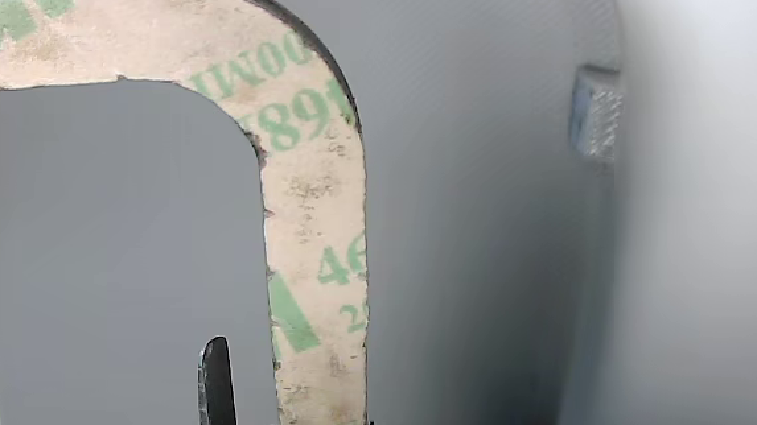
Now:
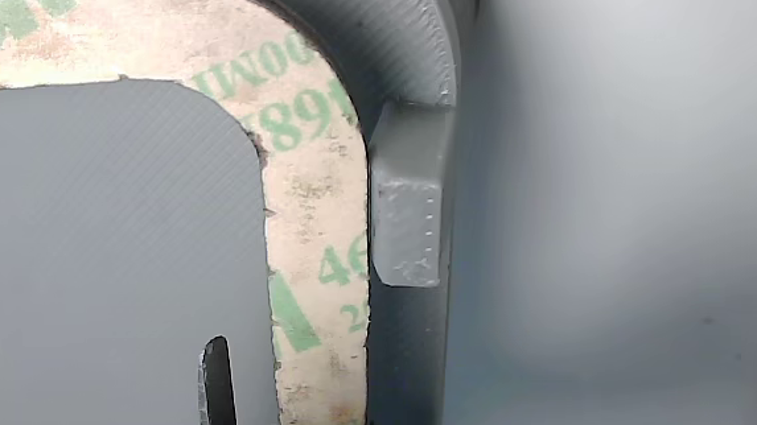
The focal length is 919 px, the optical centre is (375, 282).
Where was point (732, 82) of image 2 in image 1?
out of view
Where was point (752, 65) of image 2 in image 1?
out of view
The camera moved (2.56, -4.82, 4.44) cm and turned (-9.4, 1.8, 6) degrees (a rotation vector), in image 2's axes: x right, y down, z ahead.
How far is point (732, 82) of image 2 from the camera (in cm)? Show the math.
Same point in image 1: out of view, so can't triangulate
Depth ≈ 14.6 cm
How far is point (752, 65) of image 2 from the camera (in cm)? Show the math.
Same point in image 1: out of view, so can't triangulate
Depth ≈ 14.3 cm
